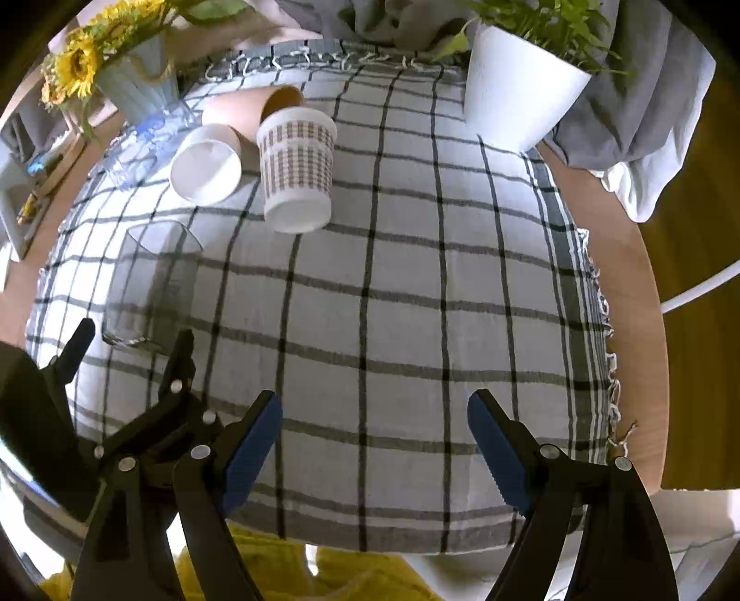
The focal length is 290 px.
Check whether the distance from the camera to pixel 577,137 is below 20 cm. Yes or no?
No.

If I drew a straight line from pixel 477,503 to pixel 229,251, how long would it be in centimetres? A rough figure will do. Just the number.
28

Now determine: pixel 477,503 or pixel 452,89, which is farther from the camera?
pixel 452,89

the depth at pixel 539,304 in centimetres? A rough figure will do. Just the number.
22

